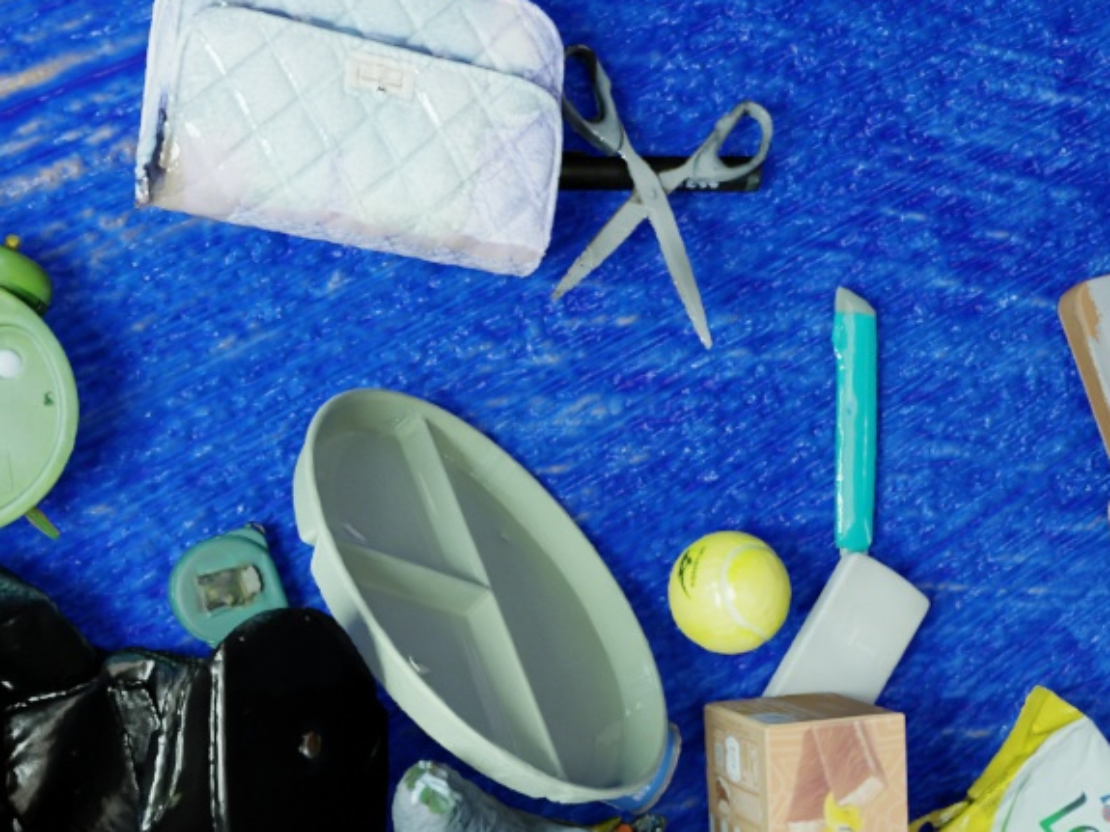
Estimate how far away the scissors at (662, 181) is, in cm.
92.4
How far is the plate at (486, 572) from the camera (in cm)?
82.6
